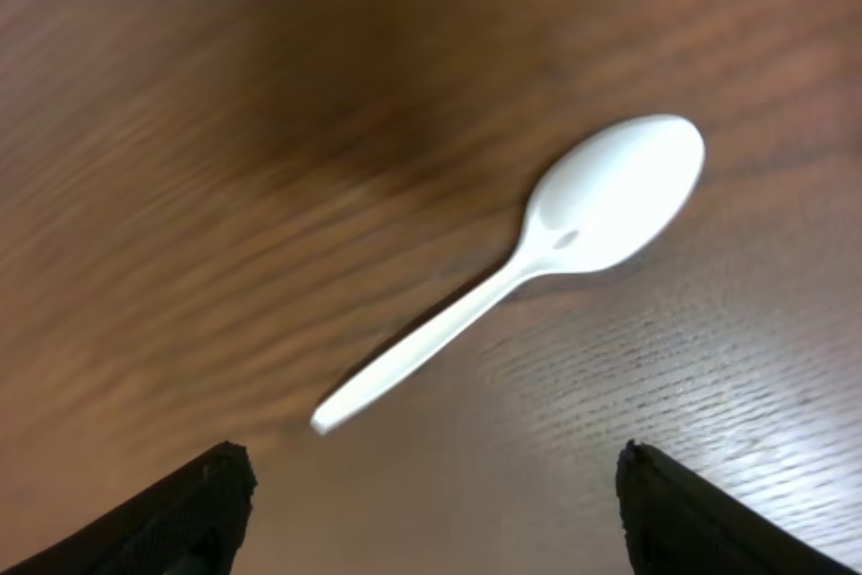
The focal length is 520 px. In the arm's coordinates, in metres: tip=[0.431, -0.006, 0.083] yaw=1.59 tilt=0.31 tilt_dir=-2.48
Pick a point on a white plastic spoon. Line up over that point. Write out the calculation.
White plastic spoon: pixel (613, 190)
Going straight down, the gripper lands at: (476, 329)
Gap right in the picture ≈ 0.043 m
Gap up in the picture ≈ 0.050 m
Picture right, in the arm's axes = (cos(yaw), sin(yaw)) = (cos(1.59), sin(1.59)) = (-0.019, 1.000)
Picture up, in the arm's axes = (-sin(yaw), cos(yaw)) = (-1.000, -0.019)
Move = gap right · picture right + gap up · picture up = 0.043 · (-0.019, 1.000) + 0.050 · (-1.000, -0.019) = (-0.051, 0.042) m
Target = tip + move = (0.431, -0.006) + (-0.051, 0.042) = (0.380, 0.036) m
Distance to move = √((-0.051)² + 0.042²) = 0.066 m
Already lined up (within 0.02 m)? 0.066 ≥ 0.02, so no
